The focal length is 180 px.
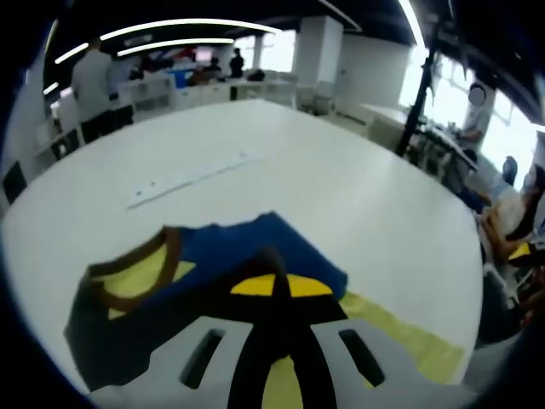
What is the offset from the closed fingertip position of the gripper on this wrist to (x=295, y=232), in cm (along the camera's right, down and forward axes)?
(2.2, -1.0, 10.0)

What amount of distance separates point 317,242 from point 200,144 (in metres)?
0.360

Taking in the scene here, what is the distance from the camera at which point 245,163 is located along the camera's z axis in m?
0.356

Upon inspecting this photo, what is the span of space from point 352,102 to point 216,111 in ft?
14.976

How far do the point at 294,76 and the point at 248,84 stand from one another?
61.8 centimetres

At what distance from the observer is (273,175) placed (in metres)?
0.335

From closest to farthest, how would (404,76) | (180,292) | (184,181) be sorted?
(180,292)
(184,181)
(404,76)

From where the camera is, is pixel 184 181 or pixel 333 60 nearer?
pixel 184 181

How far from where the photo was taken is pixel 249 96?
1925 mm

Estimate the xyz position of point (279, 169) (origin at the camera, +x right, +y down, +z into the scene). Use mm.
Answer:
(1, -59, 352)

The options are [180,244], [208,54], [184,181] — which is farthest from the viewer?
[208,54]

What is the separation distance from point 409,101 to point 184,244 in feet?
15.765

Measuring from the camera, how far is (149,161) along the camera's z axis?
0.330 m

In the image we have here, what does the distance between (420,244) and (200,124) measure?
2.176 ft

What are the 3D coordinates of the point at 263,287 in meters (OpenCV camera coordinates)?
(-0.009, 0.049, 0.093)

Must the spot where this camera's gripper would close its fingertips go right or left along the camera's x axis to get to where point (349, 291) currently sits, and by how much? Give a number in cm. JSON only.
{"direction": "right", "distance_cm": 7.9}

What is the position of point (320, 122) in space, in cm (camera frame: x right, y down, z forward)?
(16.7, -31.4, 67.4)

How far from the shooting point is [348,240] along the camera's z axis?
0.234 m

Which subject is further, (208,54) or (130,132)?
(208,54)

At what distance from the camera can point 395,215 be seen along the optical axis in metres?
0.285

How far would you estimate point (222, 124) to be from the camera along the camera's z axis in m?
0.532

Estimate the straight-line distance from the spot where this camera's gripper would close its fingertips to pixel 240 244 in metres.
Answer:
0.089

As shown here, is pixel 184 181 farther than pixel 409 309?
Yes

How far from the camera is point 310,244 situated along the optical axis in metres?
0.209

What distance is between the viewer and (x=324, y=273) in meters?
0.177

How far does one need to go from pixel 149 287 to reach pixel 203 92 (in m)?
2.200

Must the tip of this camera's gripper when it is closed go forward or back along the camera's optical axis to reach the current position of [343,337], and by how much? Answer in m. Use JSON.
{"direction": "back", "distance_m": 0.069}
